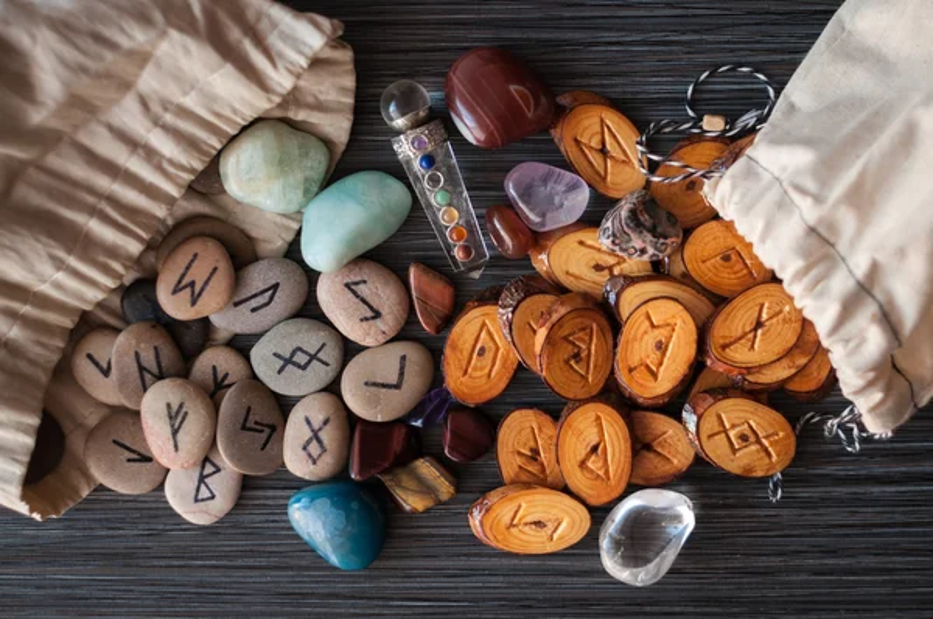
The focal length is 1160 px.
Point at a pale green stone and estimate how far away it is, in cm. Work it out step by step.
Location: (274, 167)
Endpoints: (221, 167), (328, 164)
Span in the image = sqrt((328 - 221)^2 + (167 - 164)^2) = 107 px
Actual span ≈ 2.8 cm
Depth = focal length * actual span / span in the image = 1160 * 2.8 / 107 = 30.4 cm
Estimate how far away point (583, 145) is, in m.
0.30
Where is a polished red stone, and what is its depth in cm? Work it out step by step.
Location: (496, 98)
Endpoints: (450, 70), (548, 126)
Span in the image = sqrt((548 - 450)^2 + (126 - 70)^2) = 113 px
Actual span ≈ 2.9 cm
Depth = focal length * actual span / span in the image = 1160 * 2.9 / 113 = 29.8 cm
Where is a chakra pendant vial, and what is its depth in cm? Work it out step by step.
Location: (434, 174)
Endpoints: (395, 83), (476, 276)
Span in the image = sqrt((476 - 395)^2 + (276 - 83)^2) = 209 px
Actual span ≈ 5.5 cm
Depth = focal length * actual span / span in the image = 1160 * 5.5 / 209 = 30.5 cm
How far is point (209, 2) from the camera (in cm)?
28.4
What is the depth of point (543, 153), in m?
0.31
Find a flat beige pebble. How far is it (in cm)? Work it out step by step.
Location: (263, 296)
Endpoints: (216, 325), (304, 269)
Span in the image = sqrt((304 - 216)^2 + (325 - 269)^2) = 104 px
Actual span ≈ 2.7 cm
Depth = focal length * actual span / span in the image = 1160 * 2.7 / 104 = 30.1 cm
